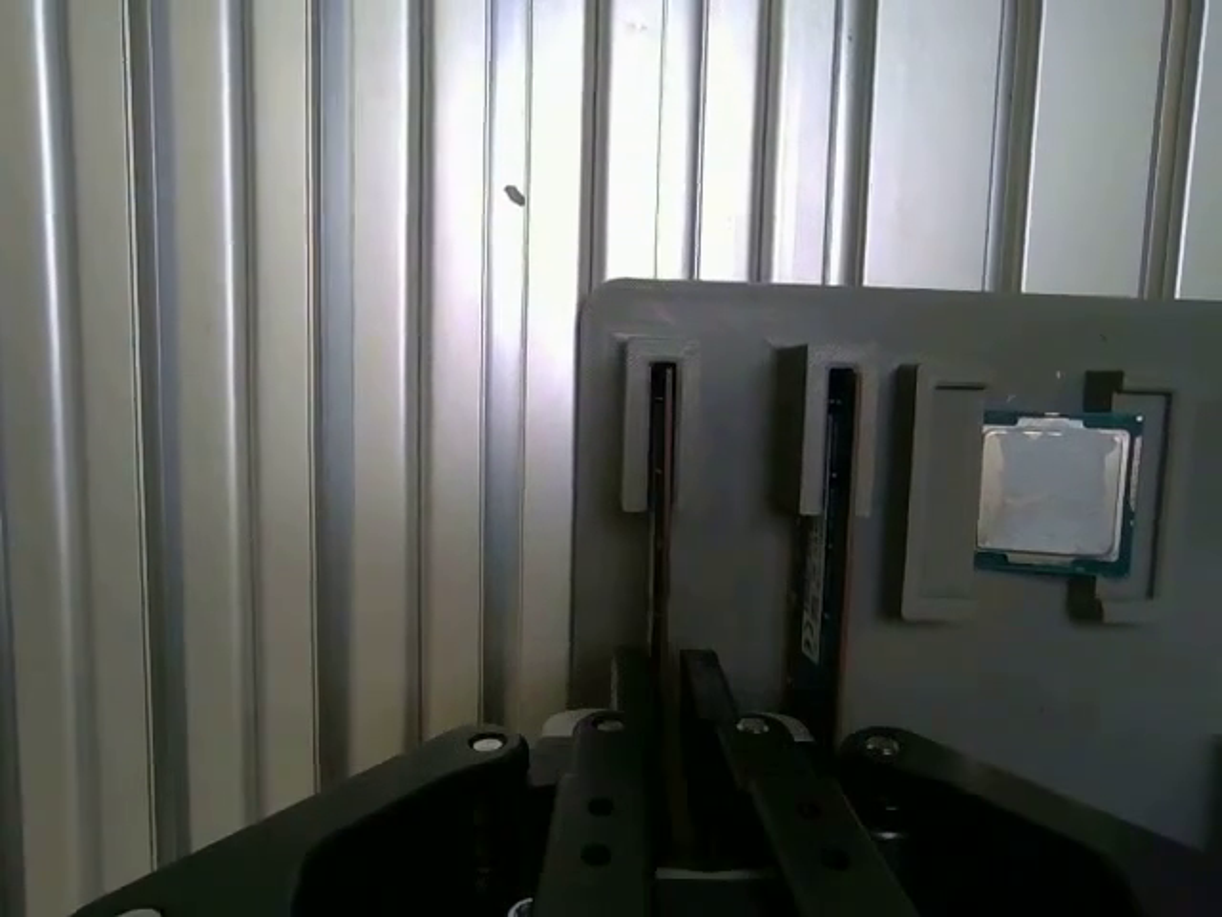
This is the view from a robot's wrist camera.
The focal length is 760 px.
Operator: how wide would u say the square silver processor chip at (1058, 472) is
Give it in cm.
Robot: Approx. 3.2 centimetres.
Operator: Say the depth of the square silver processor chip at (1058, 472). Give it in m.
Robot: Approx. 0.168 metres.
